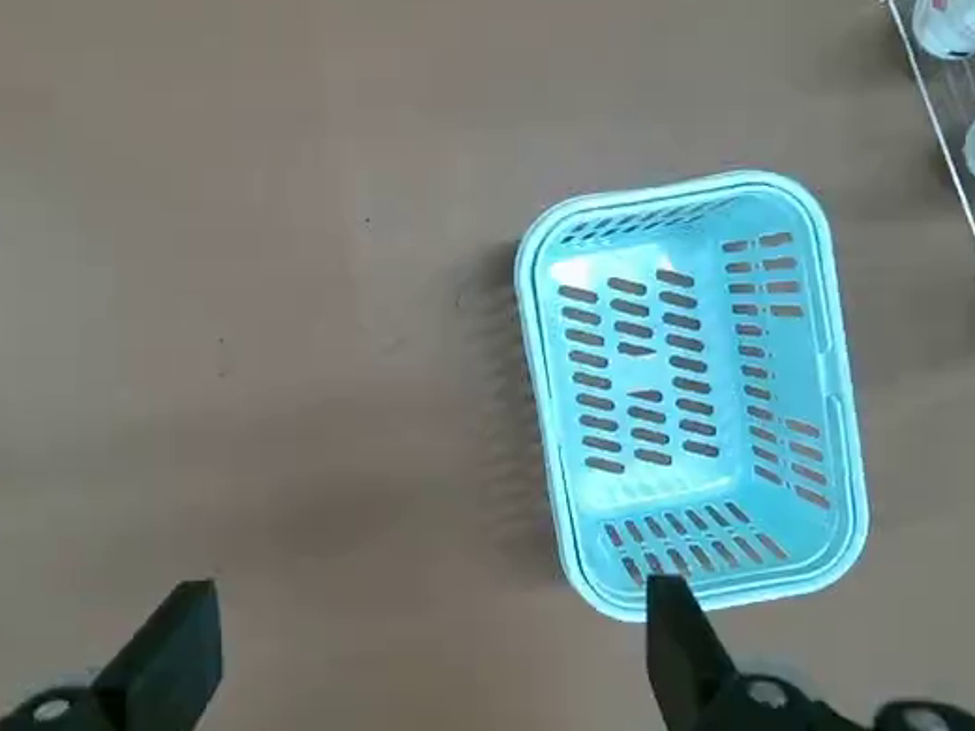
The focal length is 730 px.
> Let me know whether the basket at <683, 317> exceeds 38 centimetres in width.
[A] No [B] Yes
[A]
